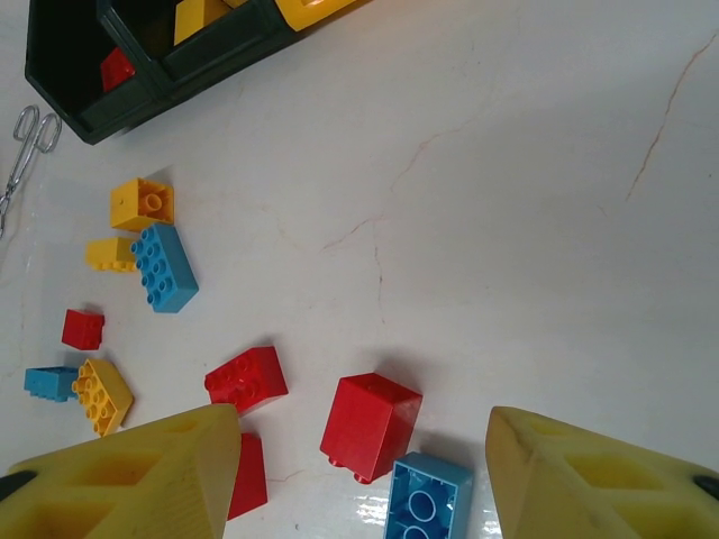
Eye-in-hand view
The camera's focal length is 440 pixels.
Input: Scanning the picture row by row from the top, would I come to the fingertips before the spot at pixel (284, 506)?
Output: Yes.
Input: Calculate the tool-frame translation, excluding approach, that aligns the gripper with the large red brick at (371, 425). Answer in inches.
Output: Move the gripper 0.2in to the right and 3.2in down.
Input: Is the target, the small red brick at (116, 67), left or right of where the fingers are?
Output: Going by the photo, left.
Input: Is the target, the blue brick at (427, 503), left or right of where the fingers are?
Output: Going by the photo, right.
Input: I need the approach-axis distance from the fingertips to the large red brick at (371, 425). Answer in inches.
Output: 3.1in more.
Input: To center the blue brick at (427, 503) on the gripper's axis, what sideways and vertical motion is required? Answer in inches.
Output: In the end effector's frame, pointing the fingers straight at the blue brick at (427, 503) calls for a shift of 1.2in to the right and 4.5in down.
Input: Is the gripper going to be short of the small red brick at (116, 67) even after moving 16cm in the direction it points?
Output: yes
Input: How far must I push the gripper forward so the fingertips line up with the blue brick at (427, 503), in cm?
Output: About 6.2cm along the axis.
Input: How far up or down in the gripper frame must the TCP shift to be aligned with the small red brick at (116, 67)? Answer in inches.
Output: In the end effector's frame, the vertical correction needed to align with the small red brick at (116, 67) is 2.3in up.
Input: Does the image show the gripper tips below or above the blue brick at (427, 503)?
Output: In the image, the gripper tips are above the blue brick at (427, 503).
